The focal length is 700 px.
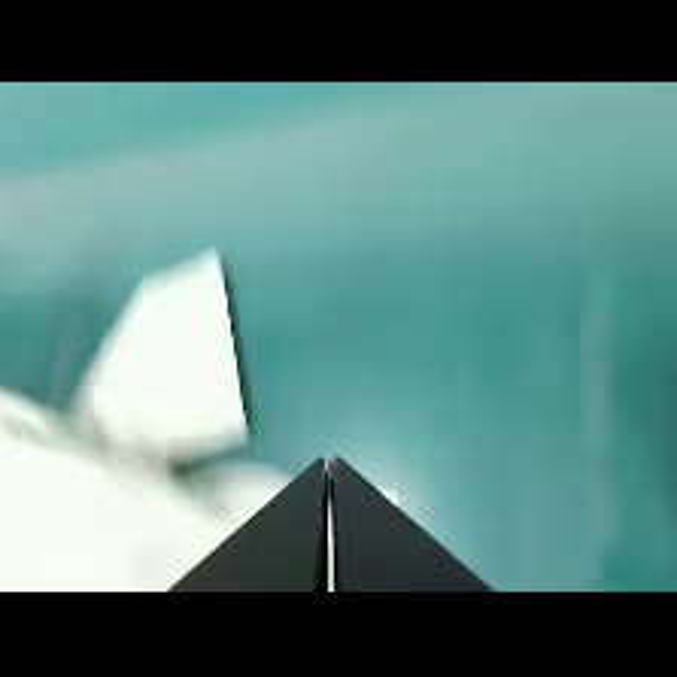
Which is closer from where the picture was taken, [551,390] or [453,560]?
[453,560]

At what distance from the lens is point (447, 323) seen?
0.542 metres

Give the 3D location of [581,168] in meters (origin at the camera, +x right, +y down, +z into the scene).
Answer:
(0.180, -0.126, 0.541)

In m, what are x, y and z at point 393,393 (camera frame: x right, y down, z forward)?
(0.042, 0.042, 0.538)

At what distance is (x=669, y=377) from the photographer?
47.4 centimetres

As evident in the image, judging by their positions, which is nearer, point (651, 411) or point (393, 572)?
point (393, 572)

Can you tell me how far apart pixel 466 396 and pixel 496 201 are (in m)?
0.157

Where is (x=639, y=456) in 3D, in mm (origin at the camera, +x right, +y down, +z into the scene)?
(194, 77, 461)

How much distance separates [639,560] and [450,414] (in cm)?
15.2

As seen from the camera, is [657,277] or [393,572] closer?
[393,572]

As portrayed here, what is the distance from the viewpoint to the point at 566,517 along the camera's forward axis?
462mm

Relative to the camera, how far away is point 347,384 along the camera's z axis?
0.555m

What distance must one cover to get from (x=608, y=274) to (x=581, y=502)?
16.4cm

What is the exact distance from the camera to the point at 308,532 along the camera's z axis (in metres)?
0.124

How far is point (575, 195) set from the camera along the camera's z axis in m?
0.537

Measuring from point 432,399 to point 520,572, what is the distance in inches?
5.34

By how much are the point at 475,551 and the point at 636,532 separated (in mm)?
100

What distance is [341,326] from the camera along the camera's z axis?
0.574 m

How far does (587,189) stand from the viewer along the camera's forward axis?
1.755ft

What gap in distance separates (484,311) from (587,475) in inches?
5.54

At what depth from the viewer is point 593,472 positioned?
46.7cm
